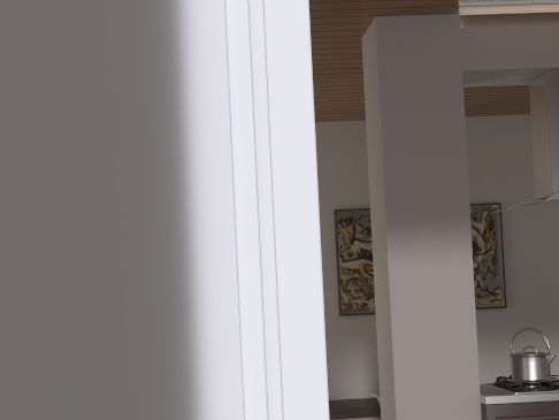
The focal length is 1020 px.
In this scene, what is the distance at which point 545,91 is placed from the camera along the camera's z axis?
499 cm

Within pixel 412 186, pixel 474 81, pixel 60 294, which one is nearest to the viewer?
pixel 60 294

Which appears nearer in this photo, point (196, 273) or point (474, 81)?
point (196, 273)

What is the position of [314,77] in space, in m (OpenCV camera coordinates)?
(0.21, -0.79, 6.16)

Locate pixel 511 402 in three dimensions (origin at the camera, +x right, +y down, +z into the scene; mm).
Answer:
(1063, 882, 4679)

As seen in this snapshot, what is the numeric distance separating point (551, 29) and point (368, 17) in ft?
2.86

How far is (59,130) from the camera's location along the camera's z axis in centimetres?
126

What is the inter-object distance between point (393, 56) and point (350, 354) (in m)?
3.34

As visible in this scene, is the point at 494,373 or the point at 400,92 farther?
the point at 494,373

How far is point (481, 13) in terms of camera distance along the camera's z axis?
490 cm

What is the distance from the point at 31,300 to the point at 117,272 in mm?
111

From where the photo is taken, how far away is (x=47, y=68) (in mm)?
1264

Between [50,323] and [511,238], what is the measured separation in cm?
691

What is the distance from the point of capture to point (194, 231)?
49.7 inches

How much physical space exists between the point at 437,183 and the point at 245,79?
3.62 m

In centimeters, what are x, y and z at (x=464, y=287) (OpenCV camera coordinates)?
(86, 36, 479)

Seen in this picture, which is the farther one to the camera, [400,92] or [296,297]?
[400,92]

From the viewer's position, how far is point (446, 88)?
4.86m

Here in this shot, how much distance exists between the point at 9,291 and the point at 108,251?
0.13 m

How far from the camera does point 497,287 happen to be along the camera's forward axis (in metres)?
7.78

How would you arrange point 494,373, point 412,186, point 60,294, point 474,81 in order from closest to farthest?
point 60,294
point 412,186
point 474,81
point 494,373

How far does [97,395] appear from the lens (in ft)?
4.05

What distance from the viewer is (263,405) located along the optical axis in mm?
1254
